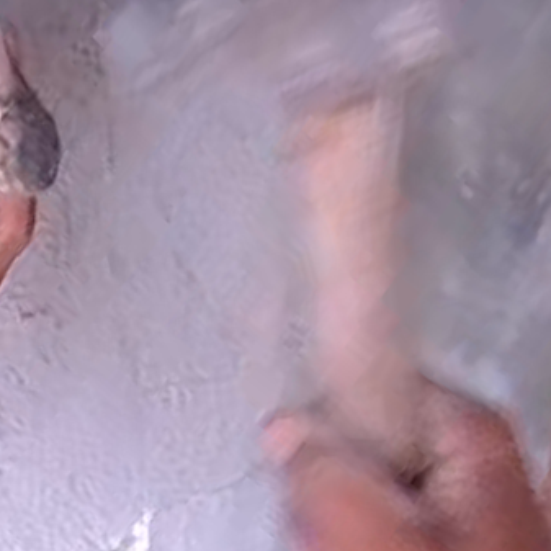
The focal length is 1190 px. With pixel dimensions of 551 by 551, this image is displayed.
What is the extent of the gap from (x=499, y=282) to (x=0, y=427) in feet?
4.513

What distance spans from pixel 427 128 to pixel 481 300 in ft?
1.053

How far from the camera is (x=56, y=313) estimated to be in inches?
23.96

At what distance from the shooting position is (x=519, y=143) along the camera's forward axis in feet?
5.739

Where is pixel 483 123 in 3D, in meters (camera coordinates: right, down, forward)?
(0.305, -0.222, 1.750)

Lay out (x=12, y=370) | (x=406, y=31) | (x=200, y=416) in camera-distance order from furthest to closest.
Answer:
1. (x=200, y=416)
2. (x=12, y=370)
3. (x=406, y=31)

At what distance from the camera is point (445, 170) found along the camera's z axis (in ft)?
5.877

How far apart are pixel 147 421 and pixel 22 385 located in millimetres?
124

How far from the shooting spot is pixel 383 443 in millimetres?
338

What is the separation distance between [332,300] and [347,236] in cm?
1.9

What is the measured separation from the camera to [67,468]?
2.175ft

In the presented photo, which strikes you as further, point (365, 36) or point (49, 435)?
point (49, 435)

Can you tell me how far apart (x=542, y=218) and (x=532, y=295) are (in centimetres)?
15.0

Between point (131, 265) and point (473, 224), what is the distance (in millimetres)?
1247

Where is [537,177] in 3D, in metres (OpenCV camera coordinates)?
(0.391, -0.147, 1.774)

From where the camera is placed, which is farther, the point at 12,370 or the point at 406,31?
the point at 12,370

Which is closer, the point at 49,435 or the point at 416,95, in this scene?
the point at 416,95

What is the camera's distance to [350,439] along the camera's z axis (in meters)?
0.341

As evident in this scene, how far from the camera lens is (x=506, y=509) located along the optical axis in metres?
0.350

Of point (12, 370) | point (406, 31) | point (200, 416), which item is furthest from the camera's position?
point (200, 416)

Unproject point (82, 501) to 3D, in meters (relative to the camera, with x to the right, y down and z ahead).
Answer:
(-0.110, 0.129, 0.683)

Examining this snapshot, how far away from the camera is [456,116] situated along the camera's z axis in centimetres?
175.4

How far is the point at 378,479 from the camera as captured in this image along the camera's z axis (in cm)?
33.3
